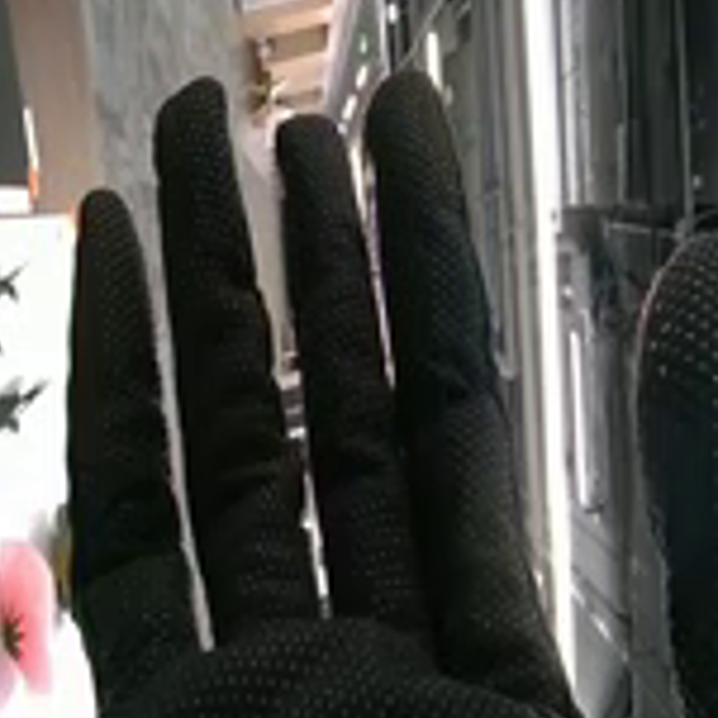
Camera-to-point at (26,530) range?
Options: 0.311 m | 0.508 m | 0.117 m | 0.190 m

0.311 m

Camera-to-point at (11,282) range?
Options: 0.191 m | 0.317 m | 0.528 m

0.317 m

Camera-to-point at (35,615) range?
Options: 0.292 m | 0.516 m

0.292 m

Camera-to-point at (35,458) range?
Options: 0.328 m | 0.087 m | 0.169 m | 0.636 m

0.328 m

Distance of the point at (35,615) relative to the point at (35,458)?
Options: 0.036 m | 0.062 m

0.062 m

